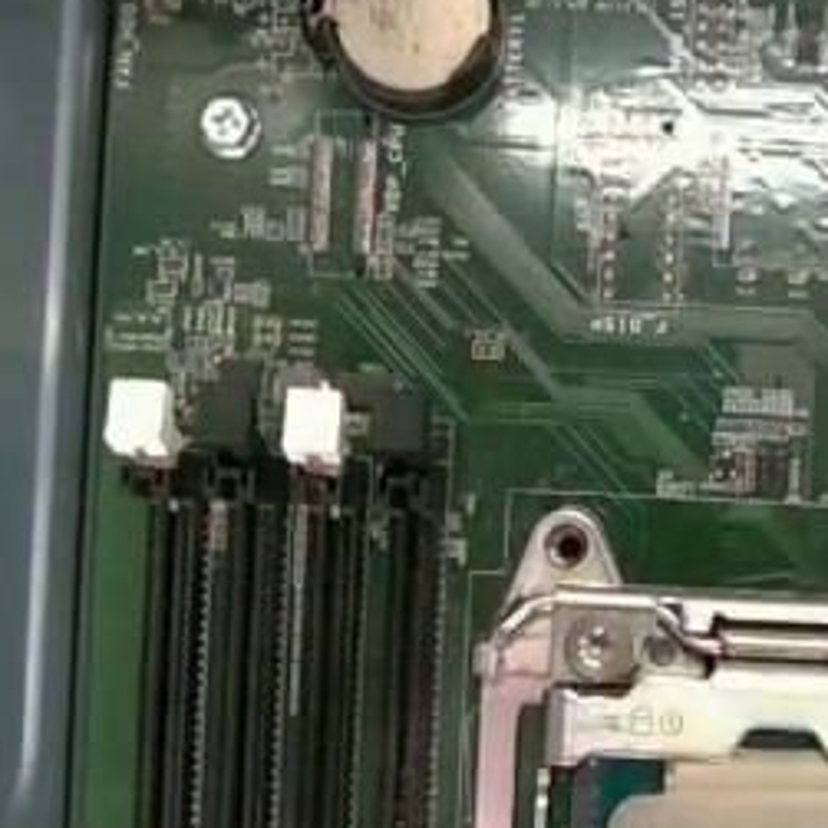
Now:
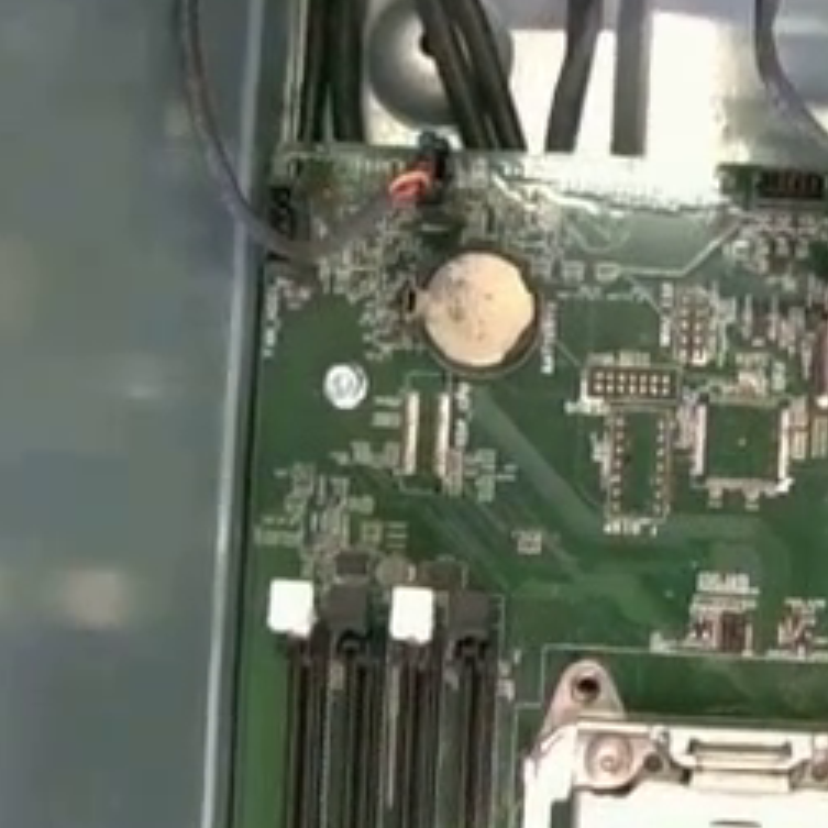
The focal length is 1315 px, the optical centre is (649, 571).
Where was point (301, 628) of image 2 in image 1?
[155, 448]
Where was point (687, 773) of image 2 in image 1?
[710, 664]
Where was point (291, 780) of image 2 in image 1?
[153, 676]
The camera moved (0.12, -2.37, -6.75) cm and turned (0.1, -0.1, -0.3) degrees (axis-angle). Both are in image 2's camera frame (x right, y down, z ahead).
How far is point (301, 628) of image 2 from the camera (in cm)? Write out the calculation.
Match in image 1: (155, 448)
Lens distortion: small
Without the rotation = (155, 448) rotated by (-0.1, 0.1, 0.3) degrees = (158, 448)
Shift in y = 448 - 628 = -180 px
Pixels from centre = 448 - 571 = -123 px
Depth = (focal length × move down - pixels from centre × move ahead) / shift = (1315 × (-2.37) - (-123) × (-6.75)) / (-180) = (-3116.55 - 830.25) / (-180) = -3946.8 / (-180) = 21.9 cm
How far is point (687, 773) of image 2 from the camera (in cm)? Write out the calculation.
Match in image 1: (710, 664)
Lens distortion: small
Without the rotation = (710, 664) rotated by (-0.1, 0.1, 0.3) degrees = (712, 667)
Shift in y = 667 - 773 = -106 px
Pixels from centre = 667 - 571 = 96 px
Depth = (focal length × move down - pixels from centre × move ahead) / shift = (1315 × (-2.37) - 96 × (-6.75)) / (-106) = (-3116.55 - (-648)) / (-106) = -2468.55 / (-106) = 23.3 cm
